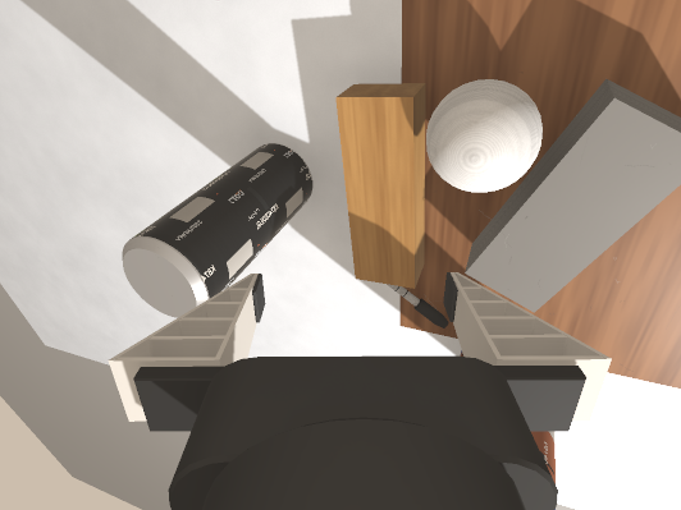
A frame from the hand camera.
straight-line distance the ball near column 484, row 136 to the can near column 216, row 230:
14.0 cm
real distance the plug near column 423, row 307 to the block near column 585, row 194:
14.9 cm
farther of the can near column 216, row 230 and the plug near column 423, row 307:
The plug
